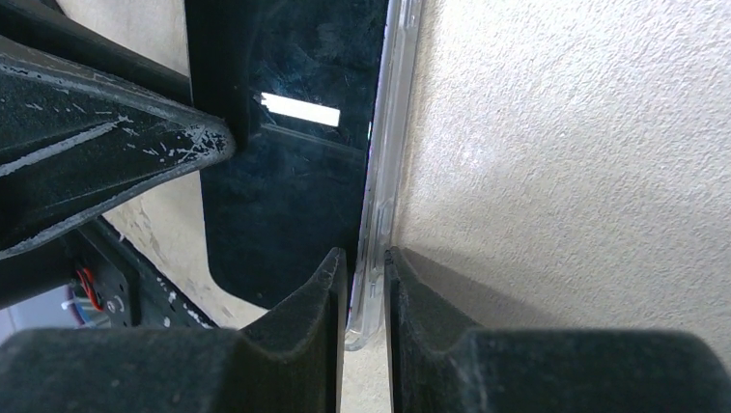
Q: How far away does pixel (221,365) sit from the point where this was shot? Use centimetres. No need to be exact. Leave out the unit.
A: 4
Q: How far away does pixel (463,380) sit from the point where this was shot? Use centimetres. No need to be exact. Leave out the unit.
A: 4
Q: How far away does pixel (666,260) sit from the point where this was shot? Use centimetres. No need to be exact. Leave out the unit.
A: 10
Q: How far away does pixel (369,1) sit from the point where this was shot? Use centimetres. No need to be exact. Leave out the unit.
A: 12
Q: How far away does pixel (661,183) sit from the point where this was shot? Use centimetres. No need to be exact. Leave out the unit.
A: 10
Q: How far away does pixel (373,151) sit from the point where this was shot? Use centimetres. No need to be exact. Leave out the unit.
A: 13
